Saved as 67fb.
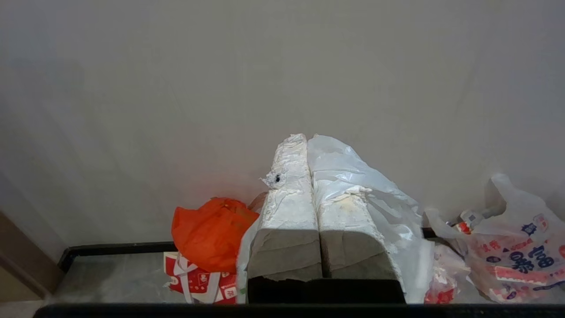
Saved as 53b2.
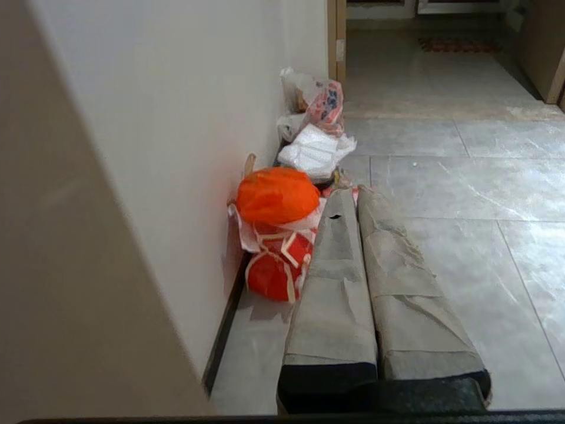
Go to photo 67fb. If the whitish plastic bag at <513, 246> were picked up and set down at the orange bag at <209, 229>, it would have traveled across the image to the left.
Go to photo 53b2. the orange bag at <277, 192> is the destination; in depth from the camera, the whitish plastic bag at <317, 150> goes closer
